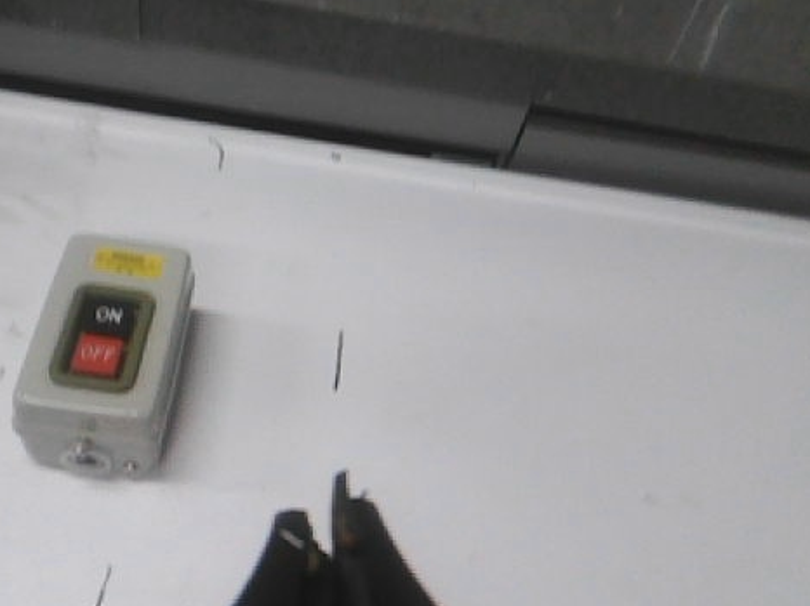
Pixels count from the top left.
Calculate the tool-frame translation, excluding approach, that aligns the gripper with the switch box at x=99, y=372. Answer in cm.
It's 8.8 cm left and 5.9 cm down.
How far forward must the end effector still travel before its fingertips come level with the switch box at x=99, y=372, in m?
The switch box at x=99, y=372: 0.211 m.
